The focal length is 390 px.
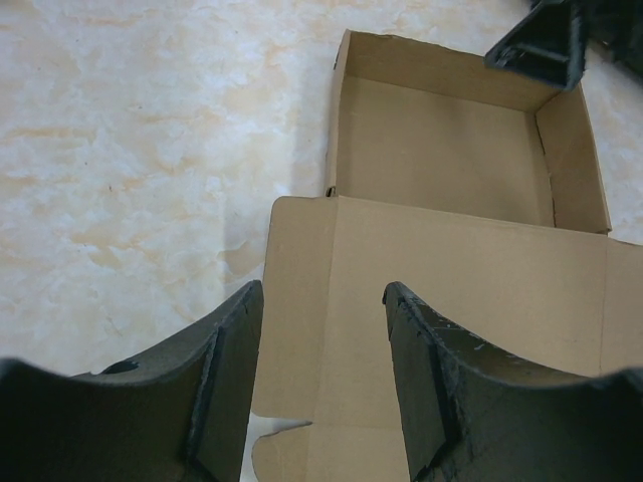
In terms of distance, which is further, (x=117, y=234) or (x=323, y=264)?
(x=117, y=234)

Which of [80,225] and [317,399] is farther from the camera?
[80,225]

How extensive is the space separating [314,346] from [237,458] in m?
0.196

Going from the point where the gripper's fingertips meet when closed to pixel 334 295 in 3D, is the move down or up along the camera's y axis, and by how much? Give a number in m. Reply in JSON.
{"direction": "down", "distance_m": 0.023}

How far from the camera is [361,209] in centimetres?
31.6

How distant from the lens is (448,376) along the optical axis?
0.250ft

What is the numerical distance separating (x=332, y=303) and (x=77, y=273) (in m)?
0.211

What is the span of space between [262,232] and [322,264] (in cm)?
8.4

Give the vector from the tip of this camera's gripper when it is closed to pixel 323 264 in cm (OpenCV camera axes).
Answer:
(-0.4, -0.1, 15.3)

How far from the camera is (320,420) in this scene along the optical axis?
12.28 inches

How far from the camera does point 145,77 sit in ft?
1.305

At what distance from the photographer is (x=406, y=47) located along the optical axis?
1.323ft

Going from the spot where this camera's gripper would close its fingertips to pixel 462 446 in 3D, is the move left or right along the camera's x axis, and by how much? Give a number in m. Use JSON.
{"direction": "right", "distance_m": 0.023}

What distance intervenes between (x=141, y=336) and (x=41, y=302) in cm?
8.3

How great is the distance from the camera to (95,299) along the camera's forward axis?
0.316m

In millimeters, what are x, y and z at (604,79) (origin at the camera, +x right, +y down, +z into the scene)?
(372, -217, 520)

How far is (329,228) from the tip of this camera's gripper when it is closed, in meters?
0.159

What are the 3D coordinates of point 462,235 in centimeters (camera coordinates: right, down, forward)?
(11.4, -0.5, 33.0)

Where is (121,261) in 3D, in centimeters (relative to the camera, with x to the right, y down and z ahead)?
(-17.4, 1.7, 33.0)

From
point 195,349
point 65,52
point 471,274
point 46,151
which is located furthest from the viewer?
point 65,52

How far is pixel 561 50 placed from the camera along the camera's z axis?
10.88 inches

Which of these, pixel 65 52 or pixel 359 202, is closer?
pixel 359 202

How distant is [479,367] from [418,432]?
0.124 feet

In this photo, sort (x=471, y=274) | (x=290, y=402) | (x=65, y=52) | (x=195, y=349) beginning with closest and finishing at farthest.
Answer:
(x=195, y=349) < (x=290, y=402) < (x=471, y=274) < (x=65, y=52)

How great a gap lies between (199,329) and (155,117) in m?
0.347

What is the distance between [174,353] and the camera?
0.273ft

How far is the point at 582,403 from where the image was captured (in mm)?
41
